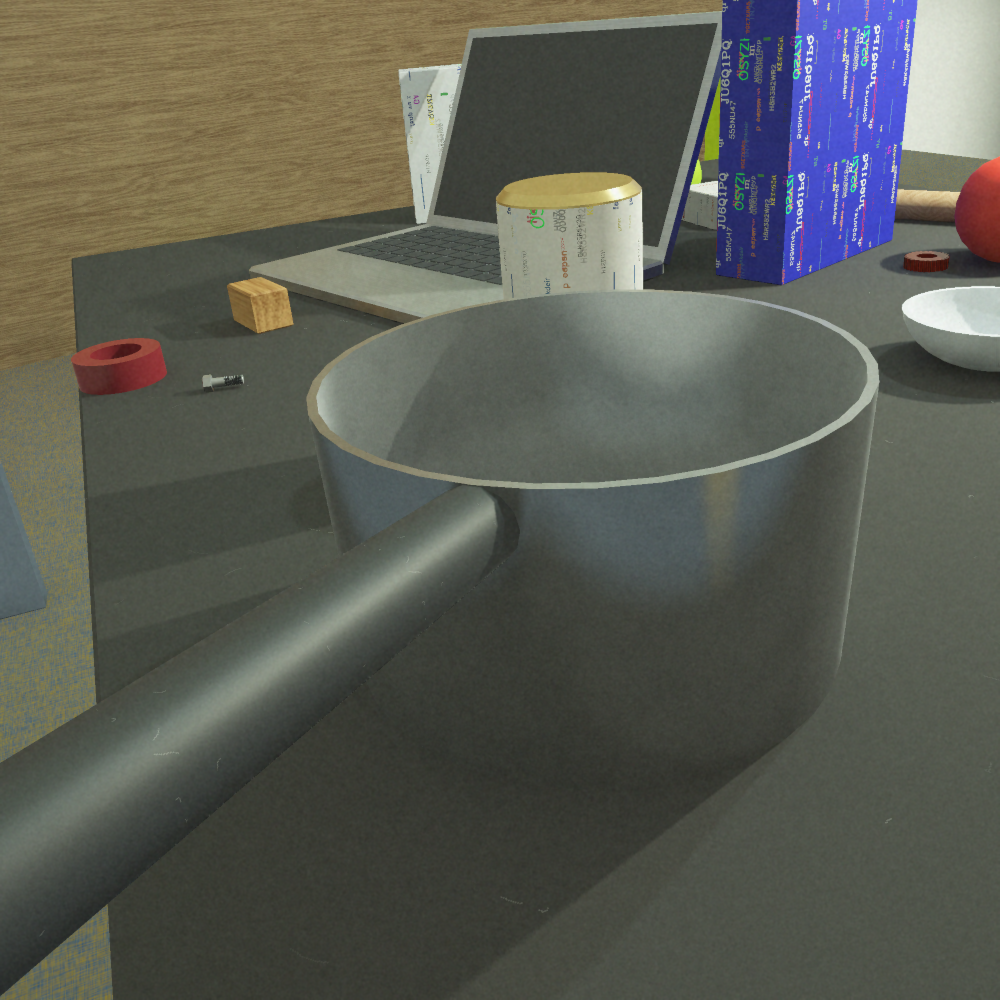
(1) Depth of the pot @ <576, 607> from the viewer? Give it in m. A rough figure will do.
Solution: Depth: 0.23 m.
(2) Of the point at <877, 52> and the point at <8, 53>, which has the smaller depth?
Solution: The nearer one is the point at <877, 52>.
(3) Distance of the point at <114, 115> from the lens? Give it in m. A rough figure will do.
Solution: Its depth is about 3.36 m.
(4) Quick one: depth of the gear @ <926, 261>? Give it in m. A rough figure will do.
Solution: It's roughly 0.69 m from the lens.
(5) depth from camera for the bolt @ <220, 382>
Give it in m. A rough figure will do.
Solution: It's roughly 0.58 m from the lens.
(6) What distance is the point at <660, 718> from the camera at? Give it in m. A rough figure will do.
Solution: The depth is 0.25 m.
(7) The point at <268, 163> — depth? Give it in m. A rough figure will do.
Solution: The point at <268, 163> sits about 3.73 m away.
